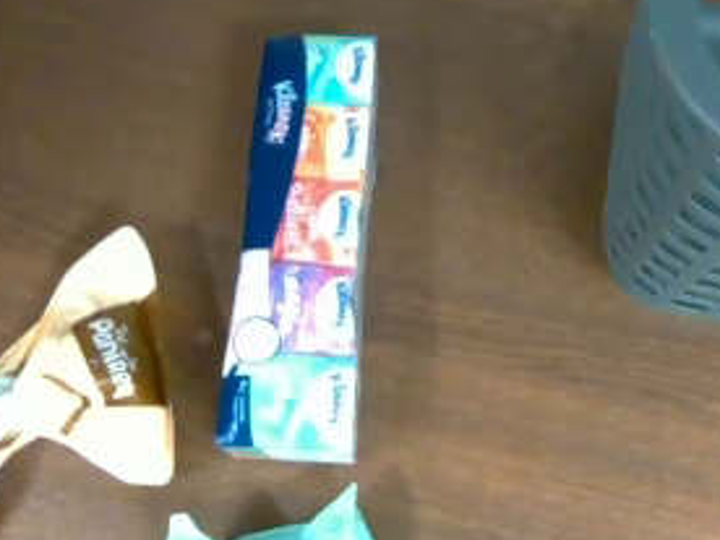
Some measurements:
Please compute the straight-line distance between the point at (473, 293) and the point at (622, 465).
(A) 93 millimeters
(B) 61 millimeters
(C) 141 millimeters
C
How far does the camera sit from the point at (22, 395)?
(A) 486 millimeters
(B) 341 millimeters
A
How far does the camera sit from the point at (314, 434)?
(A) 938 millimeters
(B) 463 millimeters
B
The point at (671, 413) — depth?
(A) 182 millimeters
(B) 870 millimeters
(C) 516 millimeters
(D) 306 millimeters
C
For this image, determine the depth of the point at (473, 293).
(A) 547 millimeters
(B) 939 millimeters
A
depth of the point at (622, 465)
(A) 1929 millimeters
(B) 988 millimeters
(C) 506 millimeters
C
